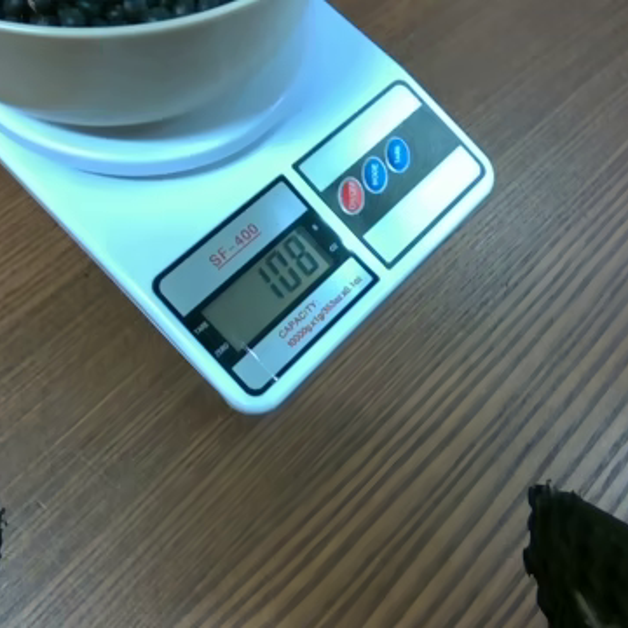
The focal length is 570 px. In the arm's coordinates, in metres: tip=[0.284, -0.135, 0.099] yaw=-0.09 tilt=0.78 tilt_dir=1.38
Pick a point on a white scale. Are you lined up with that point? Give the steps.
White scale: at (260, 210)
Spot straight below the gripper: (240, 507)
Offset right in the picture ≈ 0.004 m
Offset up in the picture ≈ 0.107 m
Picture right, in the arm's axes = (cos(yaw), sin(yaw)) = (cos(-0.09), sin(-0.09)) = (0.996, -0.090)
Picture up, in the arm's axes = (-sin(yaw), cos(yaw)) = (0.090, 0.996)
Move = offset right × picture right + offset up × picture up = 0.004 × (0.996, -0.090) + 0.107 × (0.090, 0.996) = (0.014, 0.106) m
Target = tip + move = (0.284, -0.135) + (0.014, 0.106) = (0.298, -0.029) m
Distance to move = √(0.014² + 0.106²) = 0.107 m
Lined up (within 0.02 m)? 0.107 ≥ 0.02, so no
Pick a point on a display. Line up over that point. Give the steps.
Display: at (286, 271)
Spot straight below the gripper: (240, 507)
Offset right in the picture ≈ 0.015 m
Offset up in the picture ≈ 0.084 m
Picture right, in the arm's axes = (cos(yaw), sin(yaw)) = (cos(-0.09), sin(-0.09)) = (0.996, -0.090)
Picture up, in the arm's axes = (-sin(yaw), cos(yaw)) = (0.090, 0.996)
Move = offset right × picture right + offset up × picture up = 0.015 × (0.996, -0.090) + 0.084 × (0.090, 0.996) = (0.022, 0.082) m
Target = tip + move = (0.284, -0.135) + (0.022, 0.082) = (0.306, -0.053) m
Distance to move = √(0.022² + 0.082²) = 0.085 m
Lined up already (within 0.02 m)? 0.085 ≥ 0.02, so no
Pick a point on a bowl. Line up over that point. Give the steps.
Bowl: at (105, 75)
Spot straight below the gripper: (240, 507)
Offset right in the picture ≈ -0.041 m
Offset up in the picture ≈ 0.108 m
Picture right, in the arm's axes = (cos(yaw), sin(yaw)) = (cos(-0.09), sin(-0.09)) = (0.996, -0.090)
Picture up, in the arm's axes = (-sin(yaw), cos(yaw)) = (0.090, 0.996)
Move = offset right × picture right + offset up × picture up = -0.041 × (0.996, -0.090) + 0.108 × (0.090, 0.996) = (-0.031, 0.111) m
Target = tip + move = (0.284, -0.135) + (-0.031, 0.111) = (0.253, -0.024) m
Distance to move = √((-0.031)² + 0.111²) = 0.115 m
Lined up already (within 0.02 m)? 0.115 ≥ 0.02, so no
